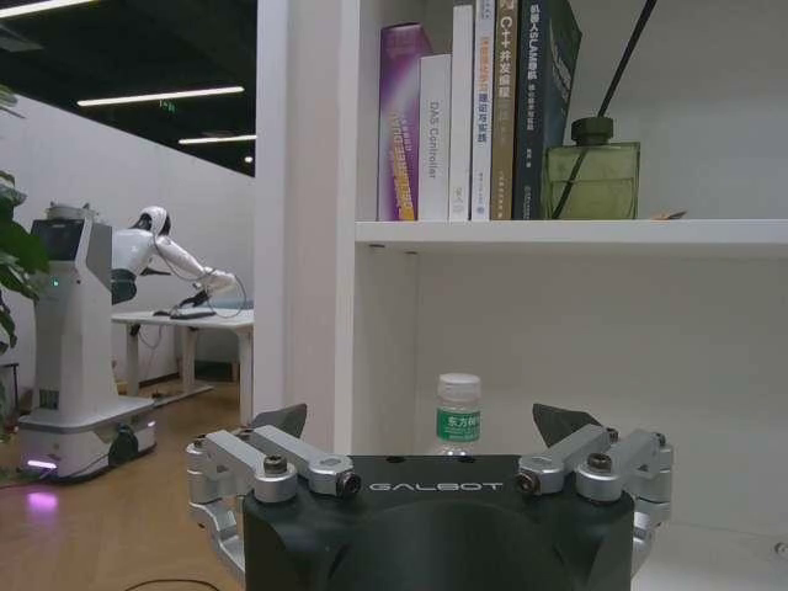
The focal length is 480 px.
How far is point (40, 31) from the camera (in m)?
5.212
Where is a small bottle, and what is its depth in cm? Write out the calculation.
Location: (458, 418)
Edges: (435, 413), (480, 416)
Apparent size = √((480 - 435)² + (416 - 413)²) = 45 px
Real size ≈ 4.1 cm
Distance = focal length · real size / apparent size = 480 · 4.1 / 45 = 43.7 cm
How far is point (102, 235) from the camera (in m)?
2.337
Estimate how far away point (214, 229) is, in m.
4.850
